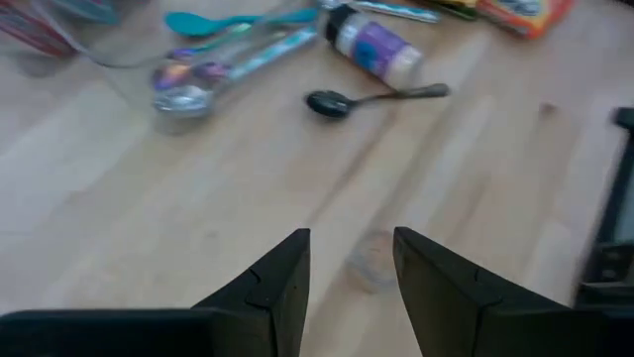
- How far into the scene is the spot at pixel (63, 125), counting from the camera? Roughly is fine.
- approximately 32 cm
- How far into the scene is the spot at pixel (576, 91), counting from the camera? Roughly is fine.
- approximately 38 cm
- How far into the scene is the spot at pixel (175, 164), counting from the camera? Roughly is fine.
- approximately 31 cm
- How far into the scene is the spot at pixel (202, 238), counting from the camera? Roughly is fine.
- approximately 28 cm
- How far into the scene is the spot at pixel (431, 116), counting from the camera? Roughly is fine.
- approximately 35 cm
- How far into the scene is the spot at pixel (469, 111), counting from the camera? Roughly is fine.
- approximately 36 cm
